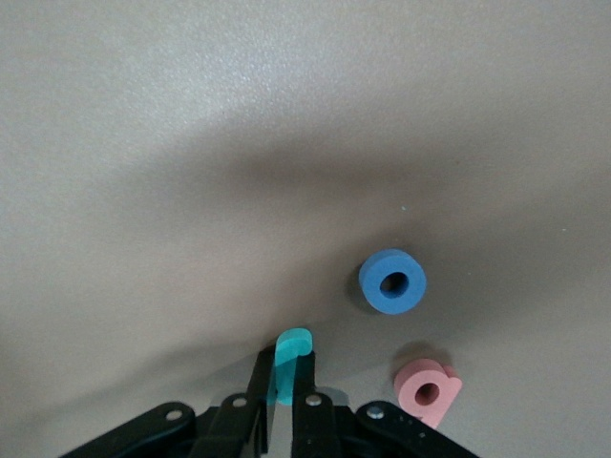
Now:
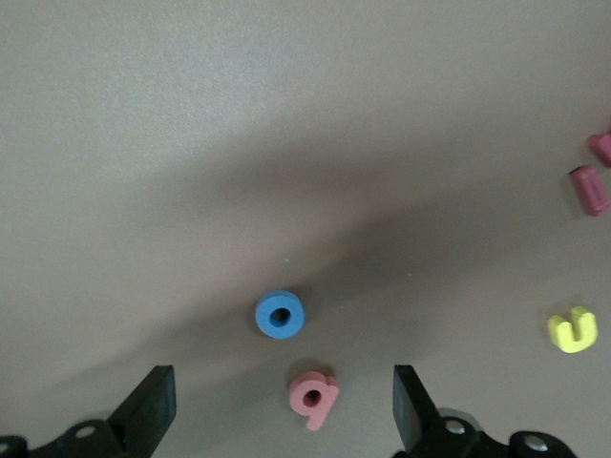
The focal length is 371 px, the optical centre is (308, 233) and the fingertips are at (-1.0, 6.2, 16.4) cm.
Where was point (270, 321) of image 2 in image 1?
[381, 290]
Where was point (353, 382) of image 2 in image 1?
[476, 374]
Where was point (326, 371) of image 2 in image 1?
[442, 359]
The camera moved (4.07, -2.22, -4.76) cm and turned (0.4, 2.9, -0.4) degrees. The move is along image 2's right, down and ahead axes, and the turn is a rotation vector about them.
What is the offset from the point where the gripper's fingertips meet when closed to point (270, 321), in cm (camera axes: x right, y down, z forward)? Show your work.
Same point in image 1: (381, 290)
Lens distortion: small
Without the rotation = (381, 290) rotated by (-0.4, -2.9, 0.4) degrees = (361, 293)
Shift in x = 361 - 270 = 91 px
Pixels from centre = 361 - 308 = 53 px
Depth = (focal length * move right - pixels from centre * move ahead) / shift = (371 * 4.07 - 53 * (-4.76)) / 91 = (1509.97 - (-252.28)) / 91 = 1762.25 / 91 = 19.4 cm
Right of the camera = (x - centre x) * depth / focal length = (270 - 308) * 19.4 / 371 = -2.0 cm
Down from the camera = (y - centre y) * depth / focal length = (321 - 233) * 19.4 / 371 = 4.6 cm
From the fingertips = (right, down, depth) - fingertips = (-2.0, 4.6, 19.4) - (-1.0, 6.2, 16.4) = (-1.0, -1.6, 3.0) cm
Between the fingers? no
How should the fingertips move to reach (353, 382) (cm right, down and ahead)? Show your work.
Same point in image 1: (476, 374)
Lens distortion: small
Without the rotation = (476, 374) rotated by (-0.4, -2.9, 0.4) degrees = (453, 375)
Shift in x = 453 - 353 = 100 px
Pixels from centre = 453 - 308 = 145 px
Depth = (focal length * move right - pixels from centre * move ahead) / shift = (371 * 4.07 - 145 * (-4.76)) / 100 = (1509.97 - (-690.2)) / 100 = 2200.17 / 100 = 22.0 cm
Right of the camera = (x - centre x) * depth / focal length = (353 - 308) * 22.0 / 371 = 2.7 cm
Down from the camera = (y - centre y) * depth / focal length = (382 - 233) * 22.0 / 371 = 8.8 cm
From the fingertips = (right, down, depth) - fingertips = (2.7, 8.8, 22.0) - (-1.0, 6.2, 16.4) = (3.7, 2.6, 5.6) cm
Between the fingers? no
